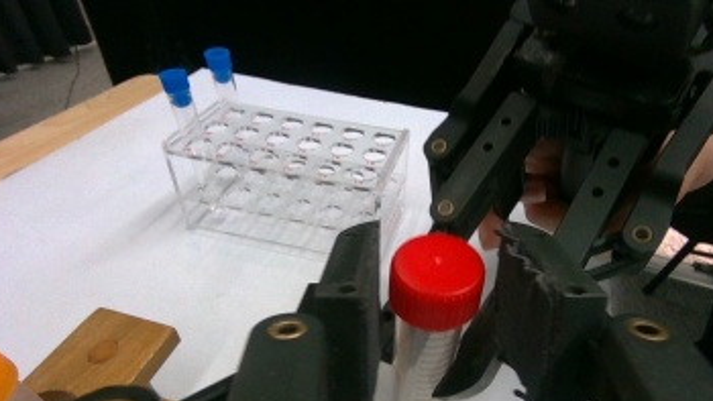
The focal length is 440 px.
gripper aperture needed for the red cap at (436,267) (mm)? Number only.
20

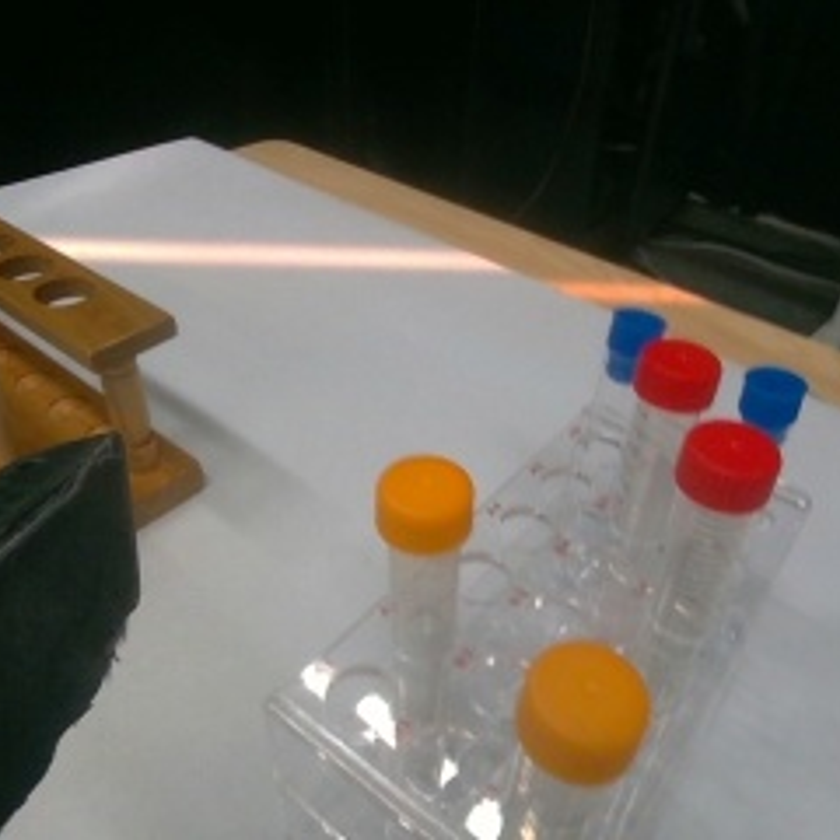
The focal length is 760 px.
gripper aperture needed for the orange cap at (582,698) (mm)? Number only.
21

